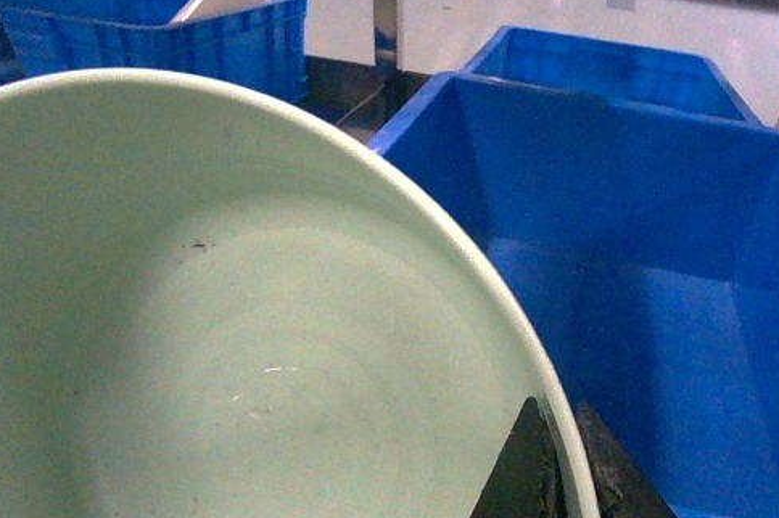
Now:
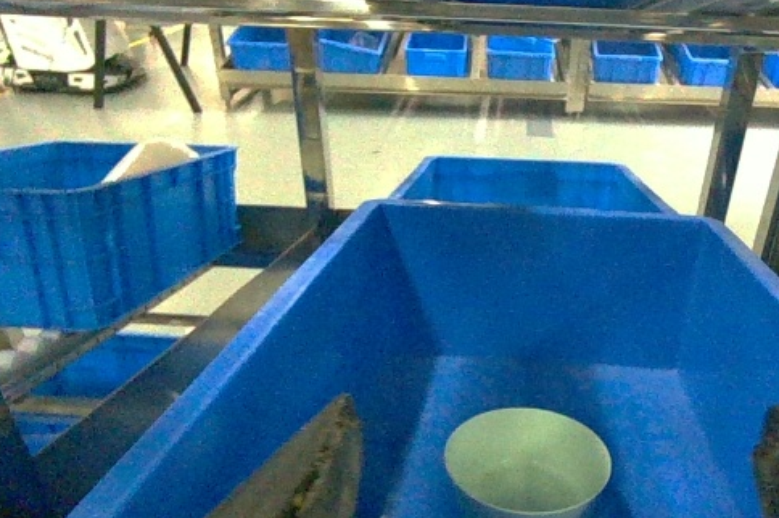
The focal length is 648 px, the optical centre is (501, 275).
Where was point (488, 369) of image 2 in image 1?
[542, 256]
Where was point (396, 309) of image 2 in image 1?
[458, 187]
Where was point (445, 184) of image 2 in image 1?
[518, 58]
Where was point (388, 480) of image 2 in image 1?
hidden
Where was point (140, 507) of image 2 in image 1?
hidden
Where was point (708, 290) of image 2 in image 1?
out of view
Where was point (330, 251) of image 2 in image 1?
[401, 124]
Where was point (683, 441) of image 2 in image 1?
[724, 355]
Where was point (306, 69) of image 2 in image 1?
out of view
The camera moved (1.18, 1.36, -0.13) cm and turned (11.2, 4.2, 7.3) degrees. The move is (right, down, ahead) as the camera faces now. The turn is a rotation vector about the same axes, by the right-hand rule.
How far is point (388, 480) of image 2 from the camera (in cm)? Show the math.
In image 1: hidden, so can't triangulate
Depth ≈ 51.0 cm
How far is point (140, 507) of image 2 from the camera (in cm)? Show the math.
In image 1: hidden, so can't triangulate
Depth ≈ 24.4 cm
